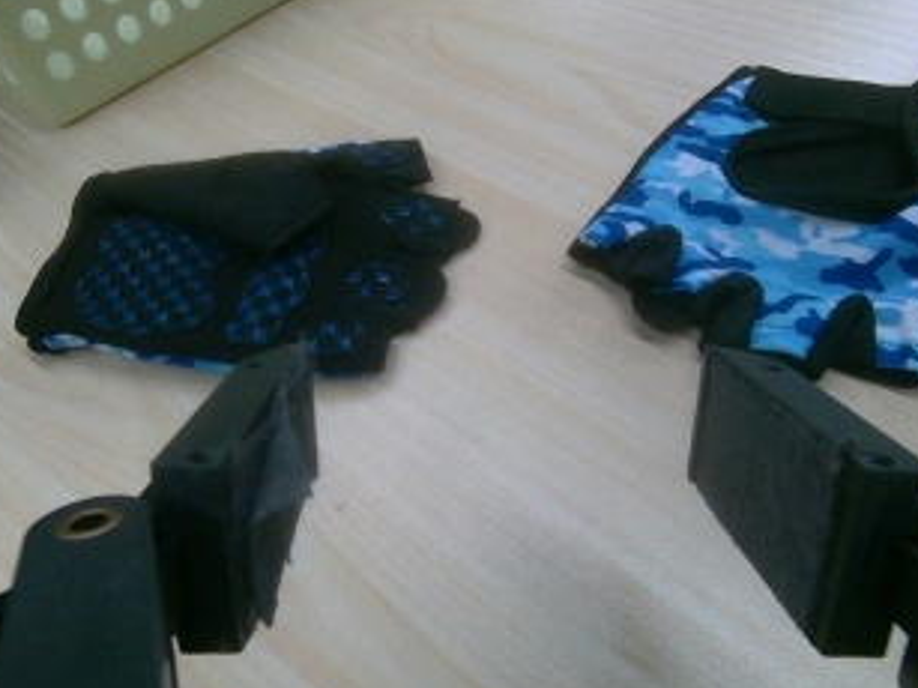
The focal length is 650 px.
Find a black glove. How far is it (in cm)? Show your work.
Location: (246, 261)
Edges: (49, 258), (453, 258)
Apparent span = 453 − 49 = 404 px
Actual span ≈ 12.0 cm
Distance from the camera = focal length × actual span ÷ apparent span = 650 × 12.0 ÷ 404 = 19.3 cm
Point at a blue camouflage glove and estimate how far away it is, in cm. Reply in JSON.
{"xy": [793, 222], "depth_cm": 17.4}
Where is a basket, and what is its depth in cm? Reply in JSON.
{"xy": [82, 37], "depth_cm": 24.1}
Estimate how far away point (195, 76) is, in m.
0.269
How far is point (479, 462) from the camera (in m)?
0.154
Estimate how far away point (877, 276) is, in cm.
16.2
